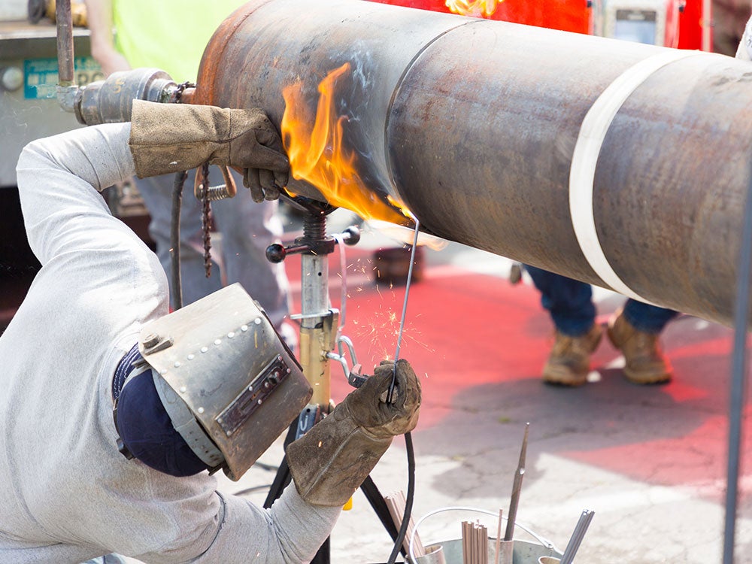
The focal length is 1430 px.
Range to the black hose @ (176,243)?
301 centimeters.

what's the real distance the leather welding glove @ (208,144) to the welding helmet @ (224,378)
43 centimeters.

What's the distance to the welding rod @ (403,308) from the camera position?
269 centimeters.

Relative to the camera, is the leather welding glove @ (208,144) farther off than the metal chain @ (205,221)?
No.

